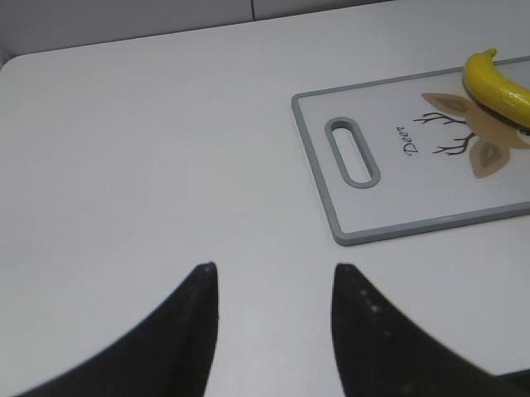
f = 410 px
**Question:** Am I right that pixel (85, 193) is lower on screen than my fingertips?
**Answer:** No.

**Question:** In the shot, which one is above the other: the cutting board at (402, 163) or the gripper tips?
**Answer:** The cutting board at (402, 163) appears above the gripper tips in the shot.

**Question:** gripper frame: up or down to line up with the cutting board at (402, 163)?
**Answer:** To aim directly at the cutting board at (402, 163), the end effector must shift, in its own frame, down.

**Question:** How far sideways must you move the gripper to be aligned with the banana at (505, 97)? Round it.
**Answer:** The left/right displacement of the banana at (505, 97) relative to the tool tip is 0.26 m right.

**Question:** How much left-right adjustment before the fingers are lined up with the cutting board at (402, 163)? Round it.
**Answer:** Centering the tool tip on the cutting board at (402, 163) calls for a sideways translation of 0.14 m right.

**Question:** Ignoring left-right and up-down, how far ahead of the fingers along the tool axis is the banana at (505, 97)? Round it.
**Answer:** Depth-wise, along the approach, the banana at (505, 97) lies in front of the fingers by 0.36 m.

